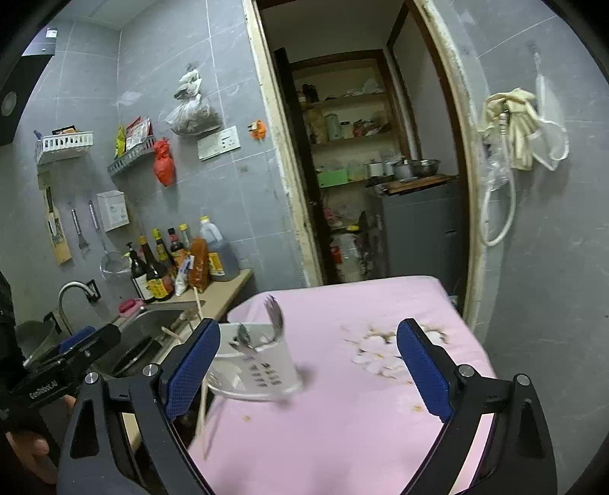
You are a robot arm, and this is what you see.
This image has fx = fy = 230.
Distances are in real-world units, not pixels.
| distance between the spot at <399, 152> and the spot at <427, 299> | 1720 millimeters |
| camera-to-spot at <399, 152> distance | 1774 millimeters |
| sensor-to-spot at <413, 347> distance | 89 millimeters |
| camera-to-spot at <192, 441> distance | 265 millimeters |
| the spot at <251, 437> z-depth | 272 millimeters |
